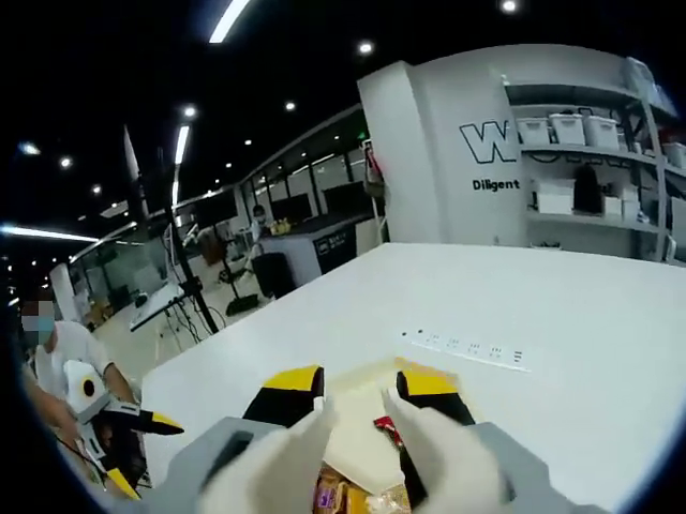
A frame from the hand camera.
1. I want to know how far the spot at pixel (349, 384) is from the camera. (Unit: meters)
0.321 meters.
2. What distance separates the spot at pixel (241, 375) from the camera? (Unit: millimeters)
Somewhere near 397 millimeters.
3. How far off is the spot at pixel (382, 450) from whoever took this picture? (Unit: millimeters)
The depth is 212 millimeters.
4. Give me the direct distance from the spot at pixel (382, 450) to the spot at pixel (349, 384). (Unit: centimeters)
My estimate is 12.4 centimeters.
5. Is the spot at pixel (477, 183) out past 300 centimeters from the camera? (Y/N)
N
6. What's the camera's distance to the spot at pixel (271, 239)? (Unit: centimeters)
260.6 centimeters or so.
